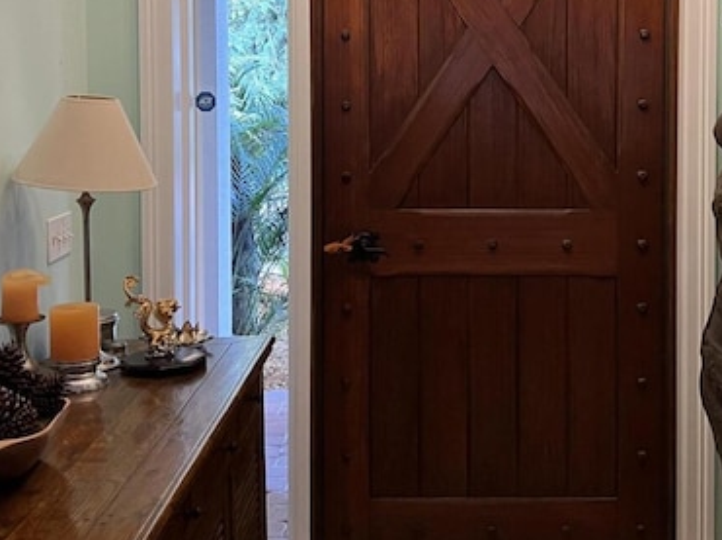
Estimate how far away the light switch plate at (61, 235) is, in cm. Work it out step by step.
Edge pixels: (59, 213), (60, 261)
Actual span ~ 11.3 cm
Apparent span = sqrt((60 - 59)**2 + (261 - 213)**2) = 48 px
Focal length ~ 1210 px
Depth = focal length * actual span / apparent span = 1210 * 11.3 / 48 = 284.9 cm
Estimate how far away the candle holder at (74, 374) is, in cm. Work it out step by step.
Edge pixels: (54, 374), (107, 375)
Actual span ~ 10.3 cm
Apparent span = sqrt((107 - 54)**2 + (375 - 374)**2) = 53 px
Depth = focal length * actual span / apparent span = 1210 * 10.3 / 53 = 235.2 cm
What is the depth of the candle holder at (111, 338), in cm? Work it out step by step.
Edge pixels: (109, 311), (108, 374)
Actual span ~ 13.6 cm
Apparent span = sqrt((109 - 108)**2 + (374 - 311)**2) = 63 px
Depth = focal length * actual span / apparent span = 1210 * 13.6 / 63 = 261.2 cm
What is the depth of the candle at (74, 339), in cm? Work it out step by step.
Edge pixels: (74, 302), (74, 366)
Actual span ~ 12.3 cm
Apparent span = 366 - 302 = 64 px
Depth = focal length * actual span / apparent span = 1210 * 12.3 / 64 = 232.5 cm
